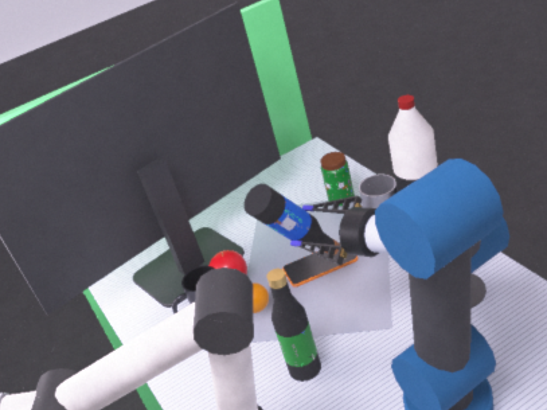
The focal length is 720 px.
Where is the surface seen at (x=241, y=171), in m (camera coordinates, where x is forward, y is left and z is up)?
(1.605, 0.072, 0.075)

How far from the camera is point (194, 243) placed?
5.093 ft

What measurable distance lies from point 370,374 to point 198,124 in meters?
0.617

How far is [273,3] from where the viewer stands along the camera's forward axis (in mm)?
1756

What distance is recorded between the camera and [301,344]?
1.212m

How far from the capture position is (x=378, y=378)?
1229 millimetres

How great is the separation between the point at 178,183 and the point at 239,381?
26.25 inches

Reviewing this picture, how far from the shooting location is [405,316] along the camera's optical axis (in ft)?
4.362

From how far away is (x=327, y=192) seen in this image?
64.61 inches

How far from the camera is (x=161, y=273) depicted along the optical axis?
1.591 metres

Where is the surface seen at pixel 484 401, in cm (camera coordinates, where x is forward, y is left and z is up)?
(110.0, -32.9, -30.6)

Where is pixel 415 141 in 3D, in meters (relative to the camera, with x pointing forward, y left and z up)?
(1.356, -0.271, 0.120)

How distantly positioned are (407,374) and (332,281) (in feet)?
1.329

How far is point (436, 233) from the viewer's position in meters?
0.827

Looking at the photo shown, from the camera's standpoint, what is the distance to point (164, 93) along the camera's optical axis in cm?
141.3

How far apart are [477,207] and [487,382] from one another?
0.405m
